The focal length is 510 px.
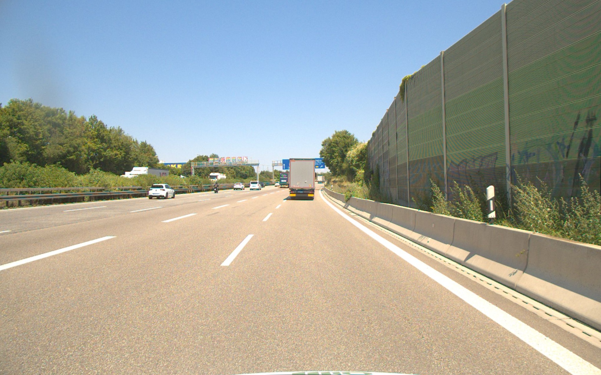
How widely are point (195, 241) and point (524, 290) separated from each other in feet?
29.5

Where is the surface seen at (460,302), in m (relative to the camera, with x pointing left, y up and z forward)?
(-2.06, -1.50, 6.74)

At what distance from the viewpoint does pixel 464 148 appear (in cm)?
1421

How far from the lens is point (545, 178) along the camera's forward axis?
401 inches

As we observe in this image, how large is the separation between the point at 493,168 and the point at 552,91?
2.94m

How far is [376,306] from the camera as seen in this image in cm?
650

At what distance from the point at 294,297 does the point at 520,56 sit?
7574 millimetres

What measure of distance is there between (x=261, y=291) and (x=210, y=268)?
2.26 meters

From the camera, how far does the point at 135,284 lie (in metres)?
7.92

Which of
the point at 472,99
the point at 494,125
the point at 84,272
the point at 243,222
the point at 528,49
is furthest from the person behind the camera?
the point at 243,222

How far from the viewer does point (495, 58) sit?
1216 centimetres

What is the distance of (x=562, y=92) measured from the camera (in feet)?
31.3

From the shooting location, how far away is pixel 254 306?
21.0 feet

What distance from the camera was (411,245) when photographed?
13.0 meters

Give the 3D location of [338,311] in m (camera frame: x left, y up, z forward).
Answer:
(-0.41, -1.49, 6.22)

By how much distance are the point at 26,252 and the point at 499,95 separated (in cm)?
1152

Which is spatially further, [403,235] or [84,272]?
[403,235]

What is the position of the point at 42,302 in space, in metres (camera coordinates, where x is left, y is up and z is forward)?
(3.50, -1.49, 6.72)

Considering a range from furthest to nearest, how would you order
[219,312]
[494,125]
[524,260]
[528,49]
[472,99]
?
[472,99] → [494,125] → [528,49] → [524,260] → [219,312]

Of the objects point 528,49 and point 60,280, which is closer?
point 60,280

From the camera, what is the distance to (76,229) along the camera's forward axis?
17317mm

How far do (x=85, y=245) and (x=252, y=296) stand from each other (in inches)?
297
